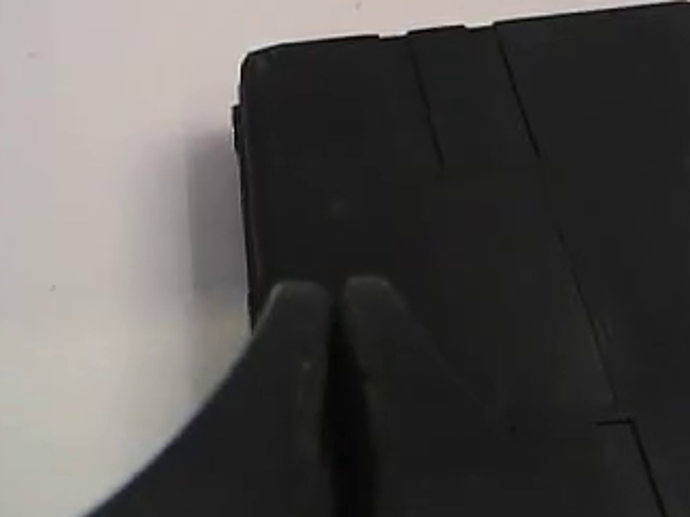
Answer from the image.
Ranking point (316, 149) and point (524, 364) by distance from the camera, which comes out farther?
point (316, 149)

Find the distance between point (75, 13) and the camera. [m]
0.541 meters

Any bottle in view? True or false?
false

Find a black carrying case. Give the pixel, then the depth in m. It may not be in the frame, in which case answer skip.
(563, 209), 0.393 meters

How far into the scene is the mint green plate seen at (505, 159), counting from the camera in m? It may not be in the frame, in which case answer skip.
skip

